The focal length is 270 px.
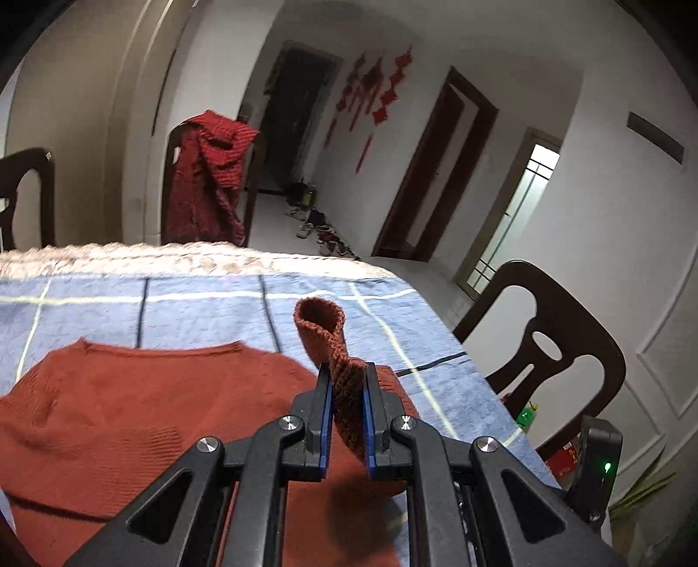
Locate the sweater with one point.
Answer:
(131,404)

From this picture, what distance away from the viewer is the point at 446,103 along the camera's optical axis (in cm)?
177.8

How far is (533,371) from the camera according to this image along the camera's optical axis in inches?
17.75

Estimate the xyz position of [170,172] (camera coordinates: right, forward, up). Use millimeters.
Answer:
(-621, 728, 451)

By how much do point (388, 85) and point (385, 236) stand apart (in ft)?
4.952

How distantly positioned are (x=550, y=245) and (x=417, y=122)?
59.80 inches

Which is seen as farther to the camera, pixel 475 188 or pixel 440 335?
pixel 475 188

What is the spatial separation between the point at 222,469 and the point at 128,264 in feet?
1.291

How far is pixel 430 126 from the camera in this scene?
1835 millimetres

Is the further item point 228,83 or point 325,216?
point 325,216

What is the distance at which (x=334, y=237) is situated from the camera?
95.76 inches

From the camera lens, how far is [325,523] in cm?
15.4

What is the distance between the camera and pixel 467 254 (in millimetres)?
2612

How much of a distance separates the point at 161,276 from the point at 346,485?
319 mm

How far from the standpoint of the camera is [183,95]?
1.000m

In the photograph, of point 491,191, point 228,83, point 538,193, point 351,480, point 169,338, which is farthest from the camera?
point 491,191

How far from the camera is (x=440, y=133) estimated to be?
6.558 ft

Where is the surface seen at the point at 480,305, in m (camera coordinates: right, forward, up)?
(0.298, 0.535, -0.012)
